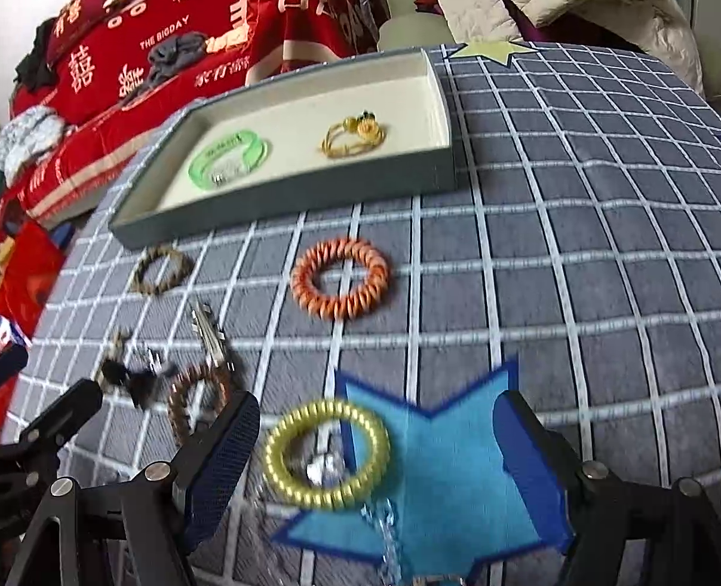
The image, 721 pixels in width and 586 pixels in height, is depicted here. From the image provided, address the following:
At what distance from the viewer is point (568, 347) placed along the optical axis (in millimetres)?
152

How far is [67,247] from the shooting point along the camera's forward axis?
512 millimetres

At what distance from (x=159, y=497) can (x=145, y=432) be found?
0.498 ft

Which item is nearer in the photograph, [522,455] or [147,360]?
[522,455]

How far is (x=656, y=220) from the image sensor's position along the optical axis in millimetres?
175

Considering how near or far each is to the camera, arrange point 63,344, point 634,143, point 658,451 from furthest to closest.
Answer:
point 63,344 → point 634,143 → point 658,451

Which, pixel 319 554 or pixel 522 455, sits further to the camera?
pixel 319 554

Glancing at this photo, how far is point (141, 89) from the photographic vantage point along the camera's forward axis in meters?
1.128

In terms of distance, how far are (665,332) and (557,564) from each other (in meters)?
0.123

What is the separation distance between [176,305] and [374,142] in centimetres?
19.2

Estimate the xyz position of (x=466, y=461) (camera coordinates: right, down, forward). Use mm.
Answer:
(43, 70, 137)

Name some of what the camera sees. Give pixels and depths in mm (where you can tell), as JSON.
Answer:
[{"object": "yellow coil hair tie", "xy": [328, 455]}, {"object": "orange coil hair tie", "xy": [340, 277]}, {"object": "clear chain", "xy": [384, 539]}, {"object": "blue star", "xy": [445, 496], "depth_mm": 131}]

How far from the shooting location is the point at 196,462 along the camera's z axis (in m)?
0.074

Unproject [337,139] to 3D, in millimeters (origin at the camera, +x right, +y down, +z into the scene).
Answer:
(-20, -131, 295)

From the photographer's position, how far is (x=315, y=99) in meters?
0.361

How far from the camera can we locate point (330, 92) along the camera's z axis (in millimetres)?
362

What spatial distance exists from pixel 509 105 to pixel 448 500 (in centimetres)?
30.8

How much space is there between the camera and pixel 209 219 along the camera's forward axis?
255 mm
